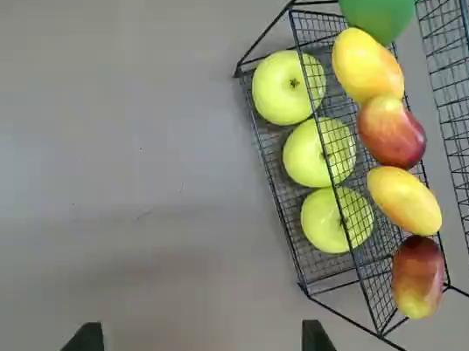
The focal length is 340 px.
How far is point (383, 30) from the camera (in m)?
0.36
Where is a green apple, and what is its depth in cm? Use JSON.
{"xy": [304, 151], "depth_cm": 50.3}
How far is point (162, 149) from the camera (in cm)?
59.1
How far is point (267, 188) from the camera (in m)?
0.60
